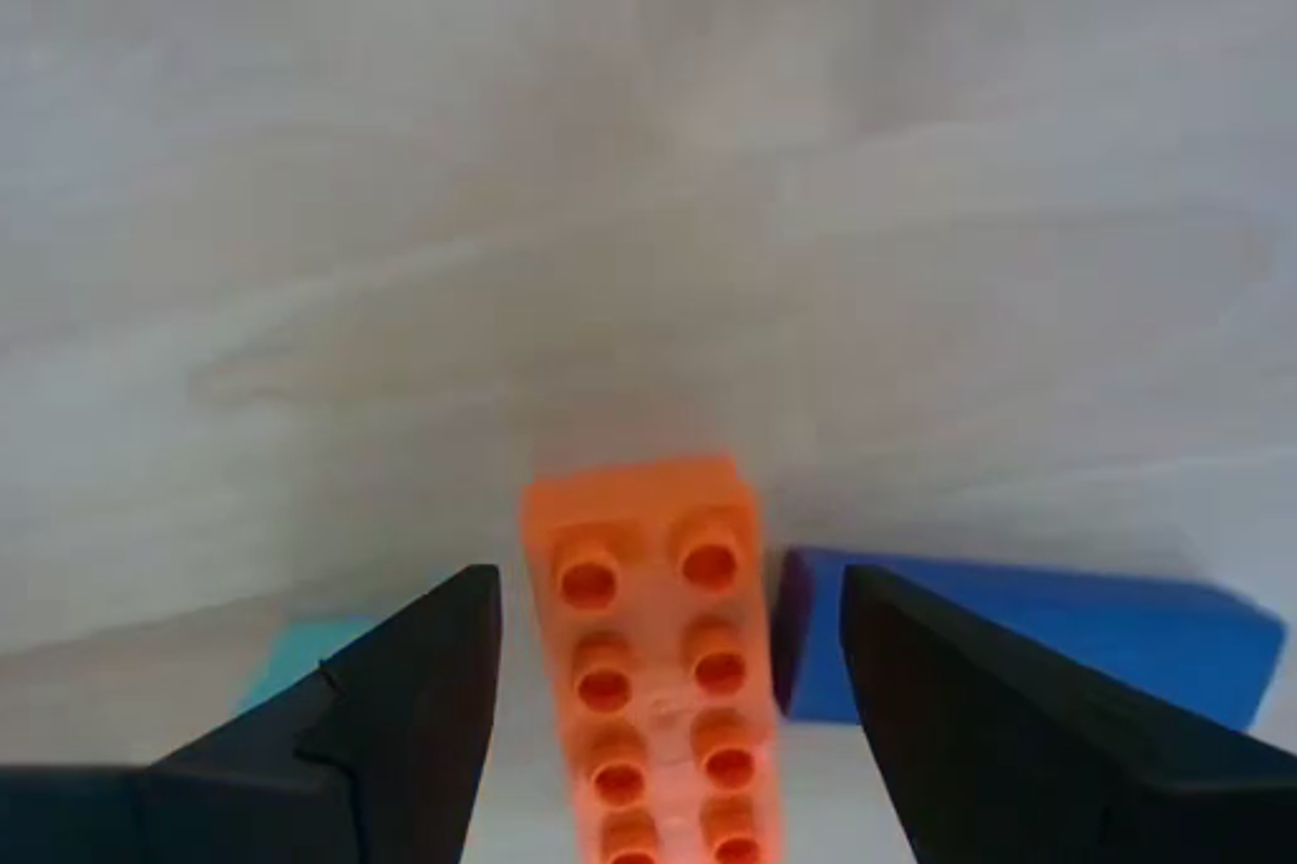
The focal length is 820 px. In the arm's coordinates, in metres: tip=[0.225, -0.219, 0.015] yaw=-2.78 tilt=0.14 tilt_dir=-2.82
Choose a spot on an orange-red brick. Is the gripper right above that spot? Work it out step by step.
Orange-red brick: pixel (656, 661)
Where the gripper would land: (637, 558)
Gap right in the image ≈ 0.004 m
Gap up in the image ≈ -0.019 m
Image right, in the arm's axes = (cos(yaw), sin(yaw)) = (cos(-2.78), sin(-2.78)) = (-0.935, -0.354)
Image up, in the arm's axes = (-sin(yaw), cos(yaw)) = (0.354, -0.935)
Move = gap right × image right + gap up × image up = 0.004 × (-0.935, -0.354) + (-0.019) × (0.354, -0.935) = (-0.010, 0.016) m
New position = tip + move = (0.225, -0.219) + (-0.010, 0.016) = (0.215, -0.203) m
Length of the move = √((-0.010)² + 0.016²) = 0.019 m
Lined up (within 0.02 m)? 0.019 < 0.02, so yes
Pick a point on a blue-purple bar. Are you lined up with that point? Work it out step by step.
Blue-purple bar: pixel (1144, 641)
Where the gripper would land: (637, 558)
Gap right in the image ≈ 0.104 m
Gap up in the image ≈ -0.033 m
Image right, in the arm's axes = (cos(yaw), sin(yaw)) = (cos(-2.78), sin(-2.78)) = (-0.935, -0.354)
Image up, in the arm's axes = (-sin(yaw), cos(yaw)) = (0.354, -0.935)
Move = gap right × image right + gap up × image up = 0.104 × (-0.935, -0.354) + (-0.033) × (0.354, -0.935) = (-0.109, -0.006) m
New position = tip + move = (0.225, -0.219) + (-0.109, -0.006) = (0.116, -0.225) m
Length of the move = √((-0.109)² + (-0.006)²) = 0.109 m
Lined up (within 0.02 m)? 0.109 ≥ 0.02, so no
